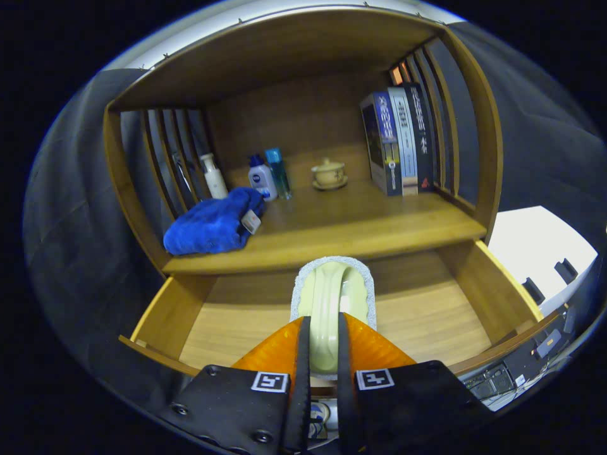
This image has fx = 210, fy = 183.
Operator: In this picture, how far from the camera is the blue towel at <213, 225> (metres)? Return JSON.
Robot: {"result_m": 0.316}
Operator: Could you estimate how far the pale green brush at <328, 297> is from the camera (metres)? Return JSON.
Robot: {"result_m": 0.141}
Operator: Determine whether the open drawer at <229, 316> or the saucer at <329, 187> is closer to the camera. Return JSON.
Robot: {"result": "open drawer"}
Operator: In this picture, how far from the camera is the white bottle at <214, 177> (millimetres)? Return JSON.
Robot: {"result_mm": 494}
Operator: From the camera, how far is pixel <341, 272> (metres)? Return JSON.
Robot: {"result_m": 0.159}
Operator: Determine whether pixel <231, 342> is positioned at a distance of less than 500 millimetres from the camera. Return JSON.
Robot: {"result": true}
